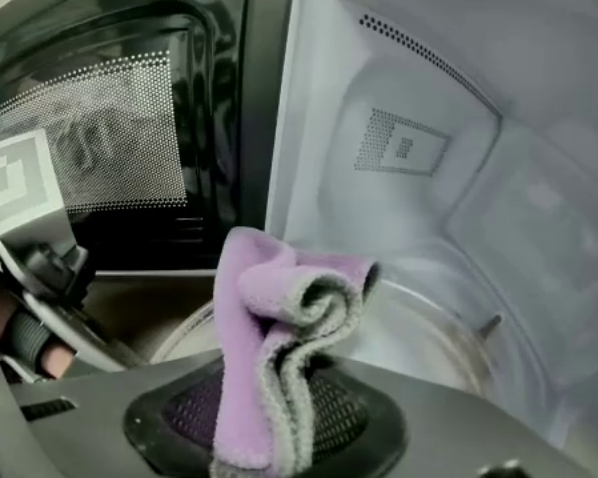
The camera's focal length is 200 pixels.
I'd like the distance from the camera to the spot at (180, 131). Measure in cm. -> 10.6 centimetres.
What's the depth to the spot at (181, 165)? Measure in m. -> 0.122 metres.
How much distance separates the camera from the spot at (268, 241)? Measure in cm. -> 11.9 centimetres.
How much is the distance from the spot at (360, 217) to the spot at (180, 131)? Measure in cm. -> 17.7 centimetres.
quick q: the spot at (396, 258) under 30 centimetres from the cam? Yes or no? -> Yes.
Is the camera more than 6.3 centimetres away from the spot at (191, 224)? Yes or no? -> Yes.
